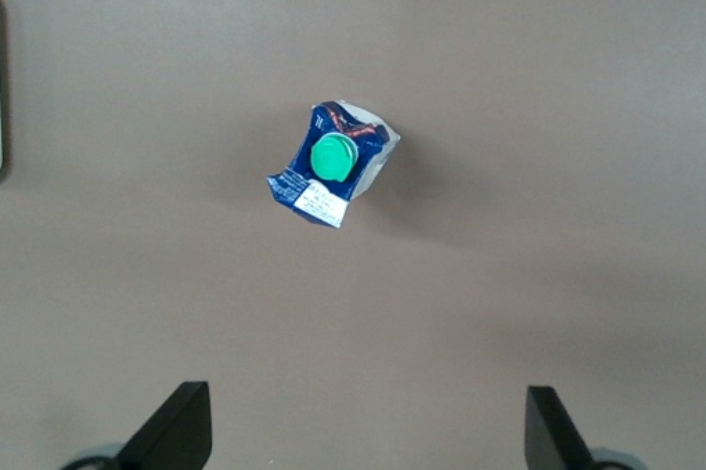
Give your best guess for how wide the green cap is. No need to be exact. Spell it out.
thirty-four millimetres

